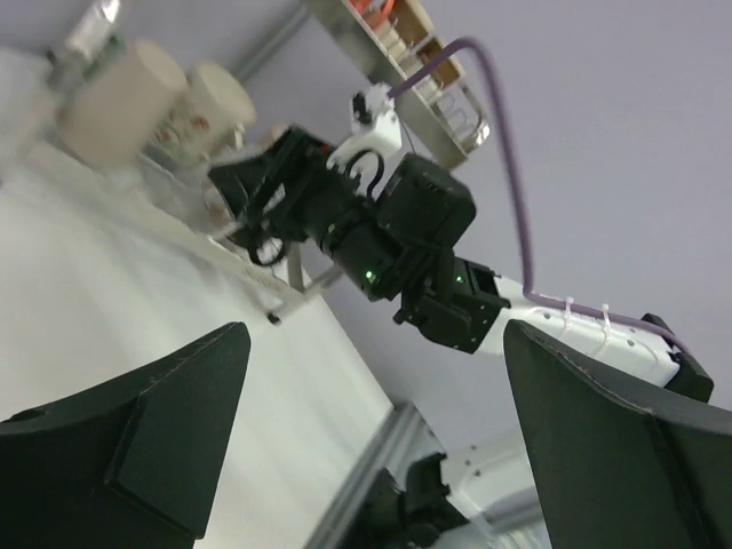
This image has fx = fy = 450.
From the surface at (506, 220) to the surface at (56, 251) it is 64.4 cm.
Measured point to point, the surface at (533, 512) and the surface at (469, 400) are 22.0 cm apart.
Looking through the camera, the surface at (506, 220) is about 77.1 cm away.
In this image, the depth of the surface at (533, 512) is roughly 79.2 cm.
